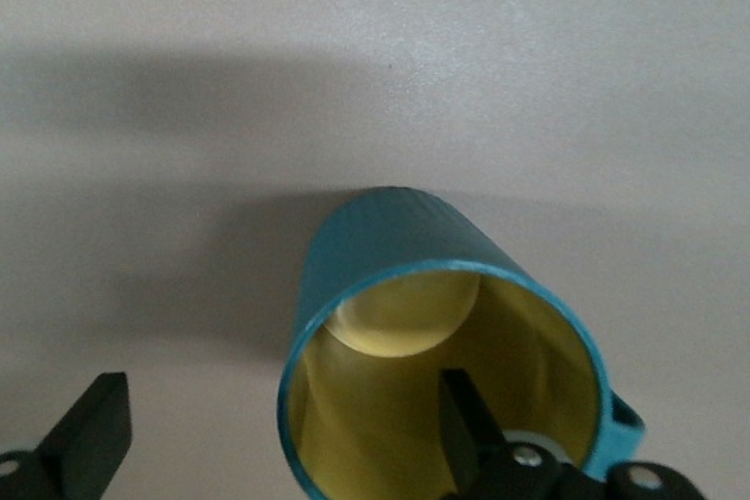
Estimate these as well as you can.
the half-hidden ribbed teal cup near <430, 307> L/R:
right
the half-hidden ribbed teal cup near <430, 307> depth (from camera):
9 inches
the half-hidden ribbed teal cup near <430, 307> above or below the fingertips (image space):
above
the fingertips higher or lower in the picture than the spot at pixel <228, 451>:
higher
